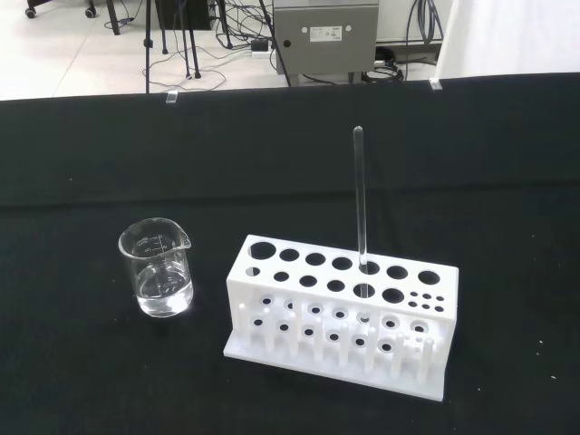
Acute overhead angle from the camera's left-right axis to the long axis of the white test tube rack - 14°
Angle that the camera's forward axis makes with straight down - 49°
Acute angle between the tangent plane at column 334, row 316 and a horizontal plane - 82°
